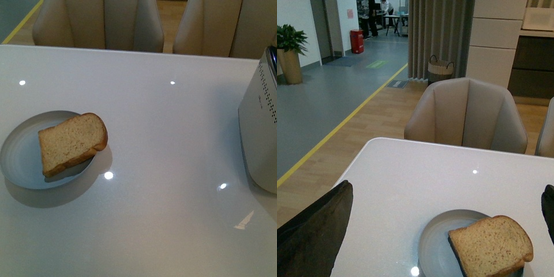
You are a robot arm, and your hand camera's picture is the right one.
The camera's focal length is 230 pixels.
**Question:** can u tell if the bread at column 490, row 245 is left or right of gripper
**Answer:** right

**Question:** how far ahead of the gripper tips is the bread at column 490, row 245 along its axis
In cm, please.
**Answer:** 20.4

